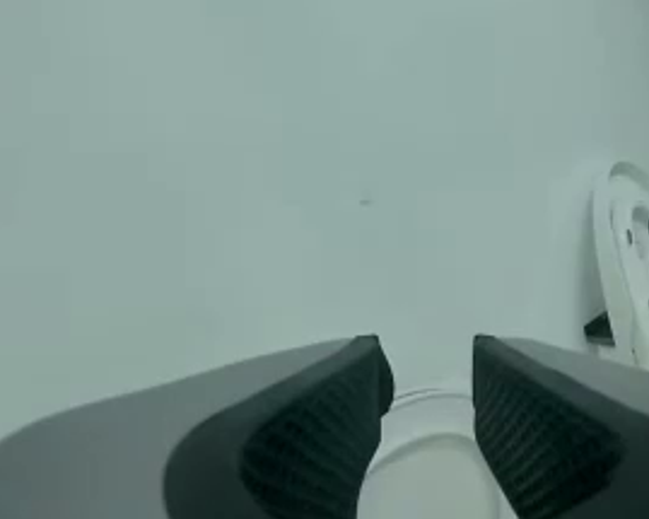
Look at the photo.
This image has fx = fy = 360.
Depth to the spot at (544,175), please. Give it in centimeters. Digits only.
77.1
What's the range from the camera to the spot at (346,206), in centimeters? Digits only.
64.3
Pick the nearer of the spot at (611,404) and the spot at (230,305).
spot at (611,404)
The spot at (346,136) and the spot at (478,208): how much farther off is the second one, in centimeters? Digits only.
10.3
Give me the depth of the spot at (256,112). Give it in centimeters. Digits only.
57.6
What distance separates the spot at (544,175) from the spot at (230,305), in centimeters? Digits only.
75.1
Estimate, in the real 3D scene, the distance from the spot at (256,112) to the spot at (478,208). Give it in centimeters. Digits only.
48.7
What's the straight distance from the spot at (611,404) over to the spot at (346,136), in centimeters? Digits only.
61.7
